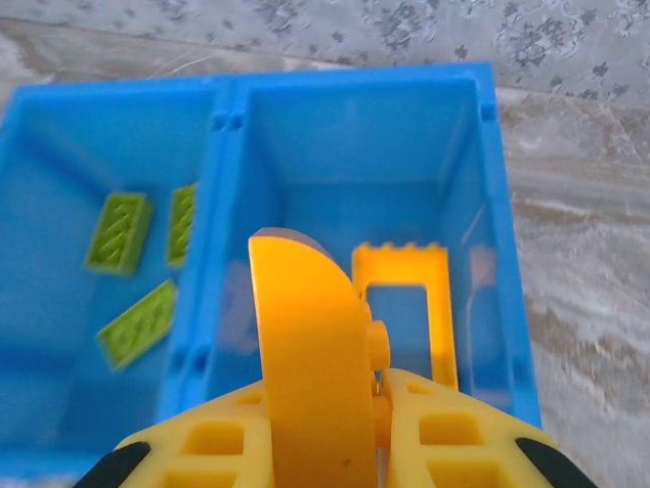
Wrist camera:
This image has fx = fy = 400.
[INFO] farther from lens, pixel x=136, y=318 or pixel x=182, y=320: Pixel x=136, y=318.
[INFO] sensor-to-pixel x=12, y=53 distance: 44.6 centimetres.
[INFO] camera-to-pixel x=591, y=253 distance: 29.4 centimetres.
[INFO] pixel x=174, y=324 range from camera: 19.0 centimetres.
[INFO] lens-to-pixel x=388, y=133 distance: 27.1 centimetres.
[INFO] depth to pixel x=312, y=382: 6.8 centimetres.
